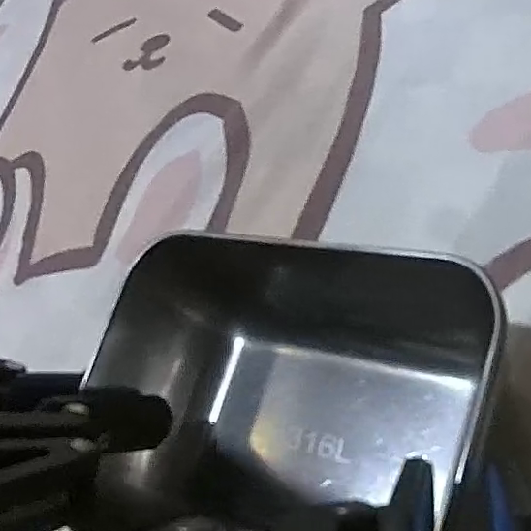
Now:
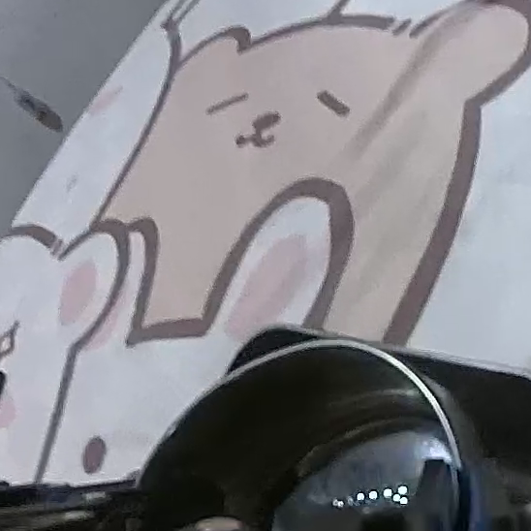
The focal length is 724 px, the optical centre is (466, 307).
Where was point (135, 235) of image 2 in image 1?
[20, 171]
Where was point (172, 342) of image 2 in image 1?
[63, 275]
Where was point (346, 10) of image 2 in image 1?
out of view
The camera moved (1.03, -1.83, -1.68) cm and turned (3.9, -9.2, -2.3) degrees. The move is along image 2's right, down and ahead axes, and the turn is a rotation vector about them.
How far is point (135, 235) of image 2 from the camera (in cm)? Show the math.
In image 1: (20, 171)
Lens distortion: too large to triangulate
Estimated depth ≈ 43.1 cm
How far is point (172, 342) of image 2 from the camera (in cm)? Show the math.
In image 1: (63, 275)
Lens distortion: too large to triangulate
Estimated depth ≈ 36.2 cm
